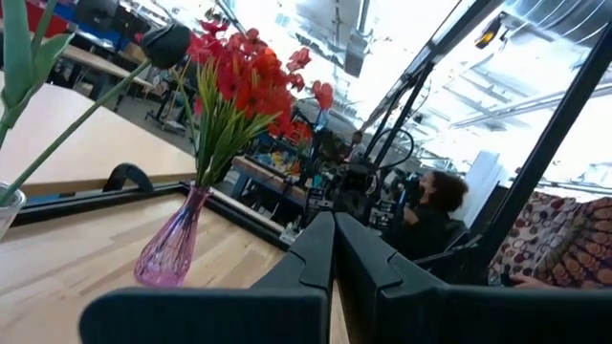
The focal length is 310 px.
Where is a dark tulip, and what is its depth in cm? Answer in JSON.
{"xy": [164, 43], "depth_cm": 27.7}
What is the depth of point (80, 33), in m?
3.428
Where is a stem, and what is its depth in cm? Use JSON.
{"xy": [22, 177], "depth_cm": 21.1}
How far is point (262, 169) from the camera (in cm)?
189.6
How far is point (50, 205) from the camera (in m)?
0.432
